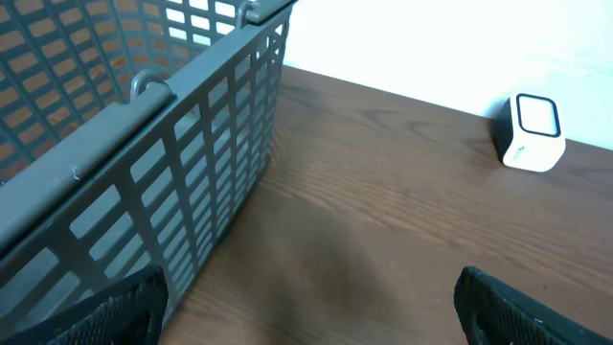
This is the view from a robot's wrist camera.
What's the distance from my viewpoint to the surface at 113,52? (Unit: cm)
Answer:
41.7 cm
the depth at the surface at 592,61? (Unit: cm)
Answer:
51.7 cm
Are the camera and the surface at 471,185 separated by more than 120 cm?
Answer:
no
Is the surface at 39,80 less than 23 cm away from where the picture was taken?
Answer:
no
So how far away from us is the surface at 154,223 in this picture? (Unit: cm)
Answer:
19.4 cm
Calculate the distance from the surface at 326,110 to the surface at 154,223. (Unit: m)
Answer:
0.443 m
